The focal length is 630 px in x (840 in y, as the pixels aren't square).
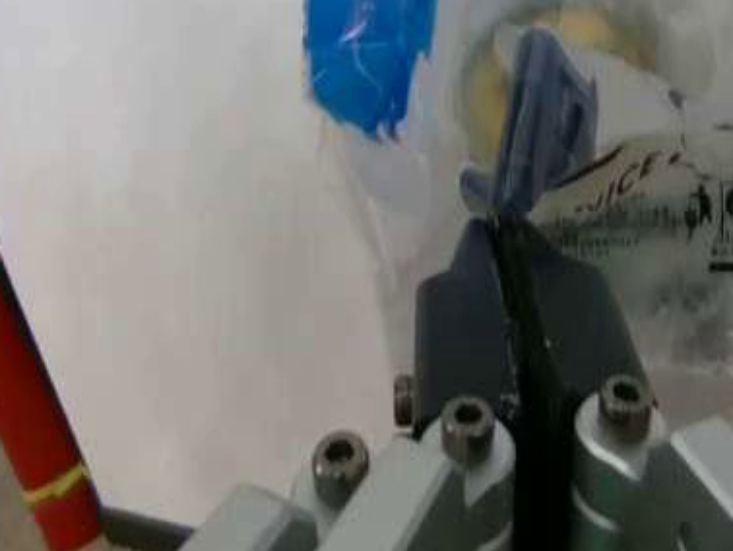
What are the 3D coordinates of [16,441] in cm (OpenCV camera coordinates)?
(-54.1, 19.2, 103.4)

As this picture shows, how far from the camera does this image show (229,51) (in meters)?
0.549

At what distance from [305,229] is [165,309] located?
24.3cm

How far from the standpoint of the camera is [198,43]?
56.8cm

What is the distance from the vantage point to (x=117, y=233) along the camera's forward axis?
73.4cm

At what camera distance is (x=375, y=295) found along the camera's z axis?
0.543 metres

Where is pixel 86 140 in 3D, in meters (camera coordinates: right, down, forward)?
(-0.302, -0.110, 0.708)

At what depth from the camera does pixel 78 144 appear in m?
0.719

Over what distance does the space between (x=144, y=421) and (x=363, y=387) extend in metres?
0.384

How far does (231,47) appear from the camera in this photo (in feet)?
1.793

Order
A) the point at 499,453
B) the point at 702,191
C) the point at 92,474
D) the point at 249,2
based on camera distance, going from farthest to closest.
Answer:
the point at 92,474 → the point at 249,2 → the point at 702,191 → the point at 499,453

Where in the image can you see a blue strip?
(530, 127)

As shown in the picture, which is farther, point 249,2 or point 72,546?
point 72,546

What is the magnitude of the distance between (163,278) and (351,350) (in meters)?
0.248

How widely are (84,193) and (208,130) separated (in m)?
0.230

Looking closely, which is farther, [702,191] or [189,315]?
[189,315]

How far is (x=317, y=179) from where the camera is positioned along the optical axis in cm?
54.1

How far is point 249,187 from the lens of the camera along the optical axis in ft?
1.937
